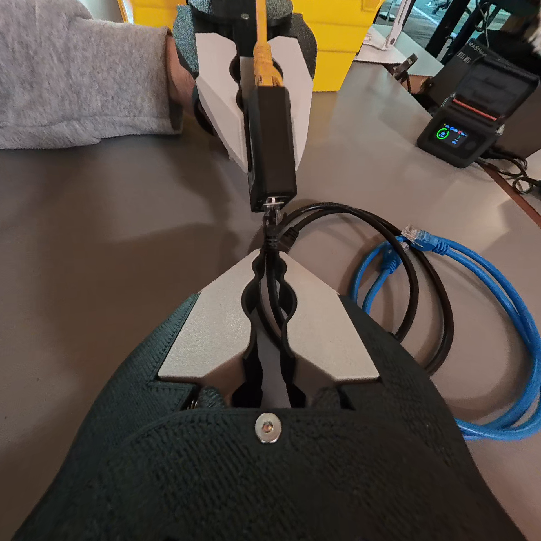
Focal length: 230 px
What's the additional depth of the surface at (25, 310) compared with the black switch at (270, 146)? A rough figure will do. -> roughly 32 millimeters
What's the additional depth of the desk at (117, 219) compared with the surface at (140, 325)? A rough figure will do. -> roughly 36 millimeters
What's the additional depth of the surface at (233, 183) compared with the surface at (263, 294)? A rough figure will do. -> roughly 53 millimeters
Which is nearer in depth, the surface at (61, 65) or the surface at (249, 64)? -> the surface at (249, 64)
